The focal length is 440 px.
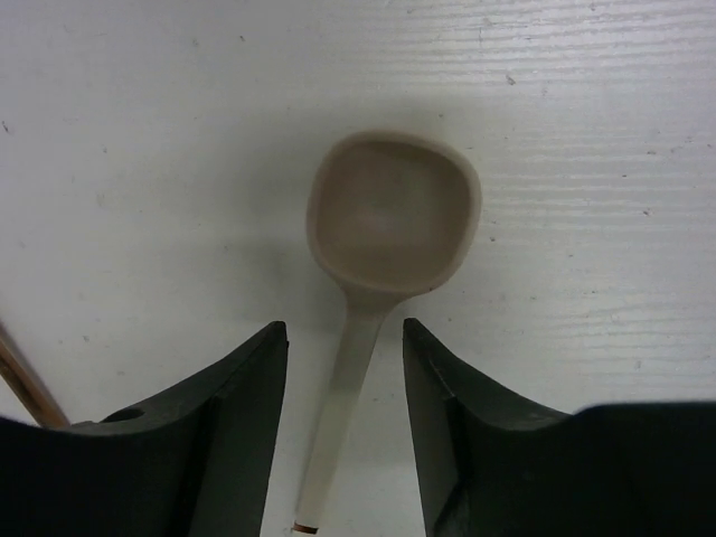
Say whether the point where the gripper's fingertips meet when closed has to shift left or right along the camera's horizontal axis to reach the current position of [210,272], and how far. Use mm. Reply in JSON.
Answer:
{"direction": "left", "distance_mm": 50}

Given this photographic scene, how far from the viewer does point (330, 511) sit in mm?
194

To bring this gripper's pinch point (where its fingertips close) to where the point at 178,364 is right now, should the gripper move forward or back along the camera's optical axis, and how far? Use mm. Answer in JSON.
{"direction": "forward", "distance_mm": 31}

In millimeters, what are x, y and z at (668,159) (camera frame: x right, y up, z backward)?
(89, 32, -126)

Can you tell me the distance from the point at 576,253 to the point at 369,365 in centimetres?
8.1

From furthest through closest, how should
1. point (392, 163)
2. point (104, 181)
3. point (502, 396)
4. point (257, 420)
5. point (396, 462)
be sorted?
point (396, 462)
point (104, 181)
point (392, 163)
point (257, 420)
point (502, 396)

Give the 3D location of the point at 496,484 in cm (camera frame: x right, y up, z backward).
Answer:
(1.7, -2.7, -5.5)

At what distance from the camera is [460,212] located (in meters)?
0.133

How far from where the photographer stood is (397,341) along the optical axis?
0.160 m

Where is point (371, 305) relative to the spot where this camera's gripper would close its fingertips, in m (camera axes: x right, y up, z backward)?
(0.009, 0.007, -0.004)

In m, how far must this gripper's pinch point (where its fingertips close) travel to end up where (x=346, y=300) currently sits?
0.012

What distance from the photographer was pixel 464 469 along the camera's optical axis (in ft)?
0.207

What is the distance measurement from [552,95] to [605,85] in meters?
0.014

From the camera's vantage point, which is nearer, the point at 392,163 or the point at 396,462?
the point at 392,163

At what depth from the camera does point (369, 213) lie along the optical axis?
5.23 inches

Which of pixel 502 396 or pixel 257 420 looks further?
pixel 257 420

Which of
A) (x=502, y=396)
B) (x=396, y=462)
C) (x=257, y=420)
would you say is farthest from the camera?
(x=396, y=462)

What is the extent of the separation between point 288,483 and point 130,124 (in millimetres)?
156

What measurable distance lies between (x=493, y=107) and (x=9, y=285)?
0.651 feet

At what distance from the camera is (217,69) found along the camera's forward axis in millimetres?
138

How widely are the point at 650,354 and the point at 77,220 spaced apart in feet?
0.687

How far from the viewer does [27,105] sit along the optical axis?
0.500ft

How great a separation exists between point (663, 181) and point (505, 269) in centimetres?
5.1

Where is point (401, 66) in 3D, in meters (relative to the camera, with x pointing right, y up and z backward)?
(0.012, 0.060, -0.129)

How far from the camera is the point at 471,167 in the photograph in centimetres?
13.4

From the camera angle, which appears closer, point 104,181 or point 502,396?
point 502,396

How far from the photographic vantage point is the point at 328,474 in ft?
0.611
